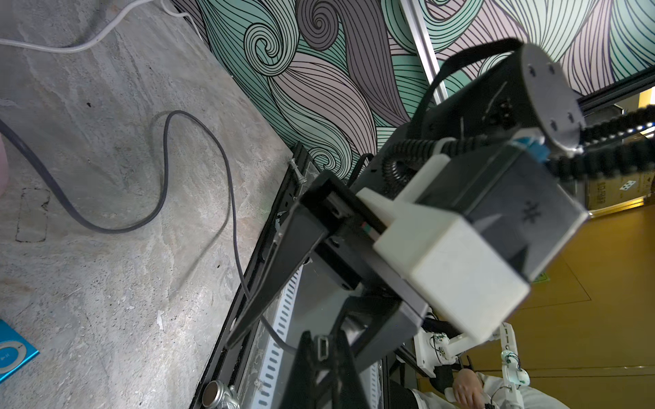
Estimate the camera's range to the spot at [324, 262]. Estimated at 0.163 m.
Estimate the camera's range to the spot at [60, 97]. Estimated at 0.282 m.
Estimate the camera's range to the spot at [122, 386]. Estimated at 0.244 m.
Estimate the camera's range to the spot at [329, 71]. Estimated at 0.591 m.
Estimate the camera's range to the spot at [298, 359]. Estimated at 0.076 m.
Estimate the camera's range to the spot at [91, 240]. Estimated at 0.262 m.
